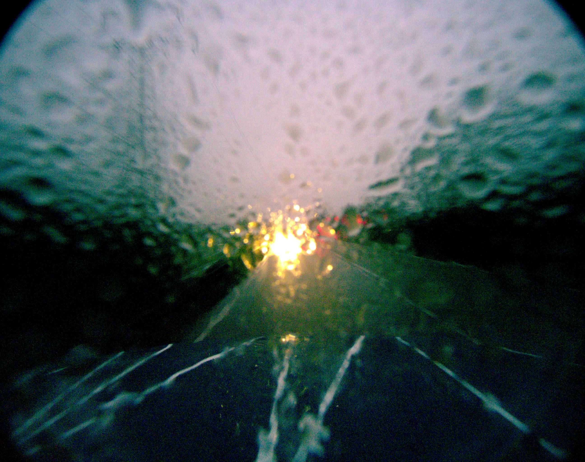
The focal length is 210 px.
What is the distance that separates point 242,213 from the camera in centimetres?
3259

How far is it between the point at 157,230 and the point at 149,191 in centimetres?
155

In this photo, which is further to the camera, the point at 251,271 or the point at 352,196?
the point at 352,196

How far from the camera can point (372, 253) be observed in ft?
43.1

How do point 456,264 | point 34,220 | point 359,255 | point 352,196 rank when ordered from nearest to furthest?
point 34,220
point 456,264
point 359,255
point 352,196

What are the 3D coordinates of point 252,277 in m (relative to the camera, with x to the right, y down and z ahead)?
(-1.58, 1.68, 7.82)

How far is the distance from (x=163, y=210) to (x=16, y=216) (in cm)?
373

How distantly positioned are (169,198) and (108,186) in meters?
1.90

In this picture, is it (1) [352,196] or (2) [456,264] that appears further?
(1) [352,196]

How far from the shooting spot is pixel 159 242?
847 cm

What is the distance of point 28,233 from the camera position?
4.20m

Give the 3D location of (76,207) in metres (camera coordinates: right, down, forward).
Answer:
(-6.52, -0.77, 6.16)

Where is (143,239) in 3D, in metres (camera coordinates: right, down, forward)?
(-5.34, 0.23, 7.32)

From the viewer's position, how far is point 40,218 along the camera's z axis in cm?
483

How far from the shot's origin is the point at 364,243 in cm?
2102

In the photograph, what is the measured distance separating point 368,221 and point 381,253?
32.7ft

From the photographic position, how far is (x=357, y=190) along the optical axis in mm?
22505

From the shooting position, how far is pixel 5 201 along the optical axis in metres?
4.43

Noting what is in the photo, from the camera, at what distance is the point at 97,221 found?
263 inches

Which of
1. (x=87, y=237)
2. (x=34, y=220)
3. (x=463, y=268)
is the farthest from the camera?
(x=463, y=268)

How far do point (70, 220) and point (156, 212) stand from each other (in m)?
3.00

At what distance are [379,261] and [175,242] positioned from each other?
9.72 metres

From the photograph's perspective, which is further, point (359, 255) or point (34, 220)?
point (359, 255)
